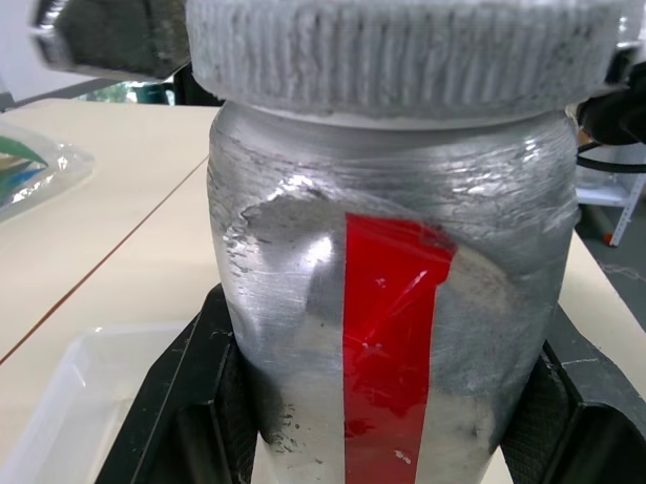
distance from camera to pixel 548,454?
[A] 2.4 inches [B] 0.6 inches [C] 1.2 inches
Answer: A
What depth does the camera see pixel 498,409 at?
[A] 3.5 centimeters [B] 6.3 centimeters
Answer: B
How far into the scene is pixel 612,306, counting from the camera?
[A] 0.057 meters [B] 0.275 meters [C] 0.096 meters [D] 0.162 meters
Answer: B
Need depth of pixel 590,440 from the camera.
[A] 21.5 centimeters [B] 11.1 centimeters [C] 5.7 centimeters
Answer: C
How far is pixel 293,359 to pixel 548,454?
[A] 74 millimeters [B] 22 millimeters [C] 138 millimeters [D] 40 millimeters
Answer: D
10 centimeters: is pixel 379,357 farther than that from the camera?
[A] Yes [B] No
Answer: B
